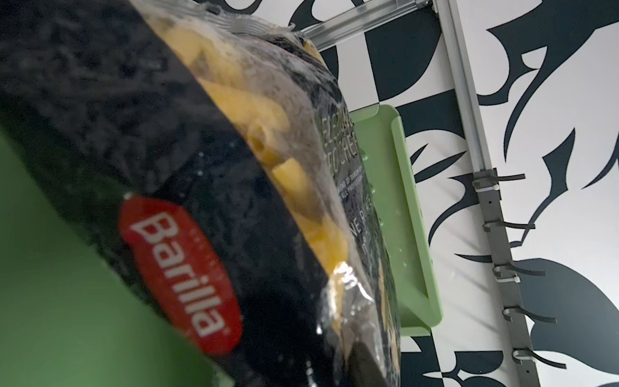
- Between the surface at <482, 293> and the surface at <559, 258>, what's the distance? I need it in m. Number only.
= 0.138
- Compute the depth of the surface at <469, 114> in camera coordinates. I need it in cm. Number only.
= 54.3
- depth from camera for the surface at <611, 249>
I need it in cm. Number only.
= 52.0
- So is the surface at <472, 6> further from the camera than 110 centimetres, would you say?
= No.
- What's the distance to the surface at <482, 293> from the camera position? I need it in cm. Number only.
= 60.9
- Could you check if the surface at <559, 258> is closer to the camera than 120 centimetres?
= Yes.
